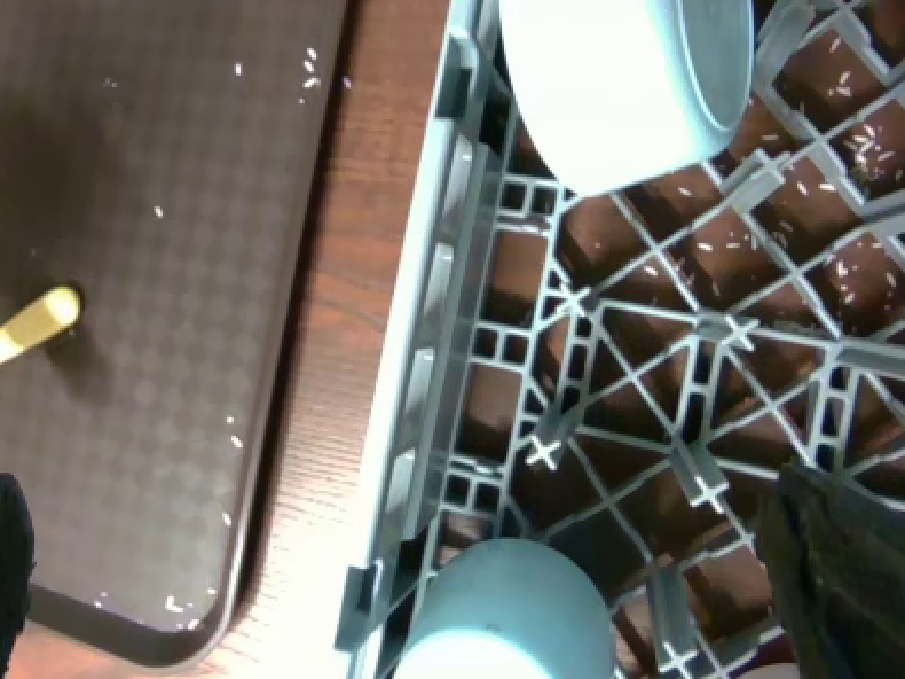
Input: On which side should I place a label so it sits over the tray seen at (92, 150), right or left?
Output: left
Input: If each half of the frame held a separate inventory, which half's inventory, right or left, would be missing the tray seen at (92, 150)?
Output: right
